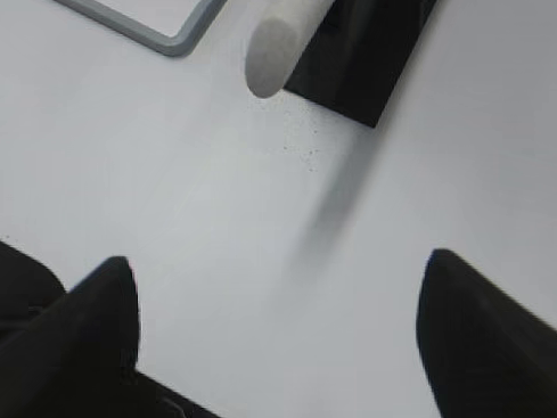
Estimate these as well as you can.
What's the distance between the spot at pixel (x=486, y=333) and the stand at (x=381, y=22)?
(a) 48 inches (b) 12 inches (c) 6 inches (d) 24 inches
b
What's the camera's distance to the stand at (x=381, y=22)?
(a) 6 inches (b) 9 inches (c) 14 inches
c
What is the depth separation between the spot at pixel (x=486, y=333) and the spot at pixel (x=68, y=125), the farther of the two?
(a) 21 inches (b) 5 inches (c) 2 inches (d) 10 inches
d
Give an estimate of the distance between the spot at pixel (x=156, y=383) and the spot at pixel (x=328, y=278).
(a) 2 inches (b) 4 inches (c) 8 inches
b
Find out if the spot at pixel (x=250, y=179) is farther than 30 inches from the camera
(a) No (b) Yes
a
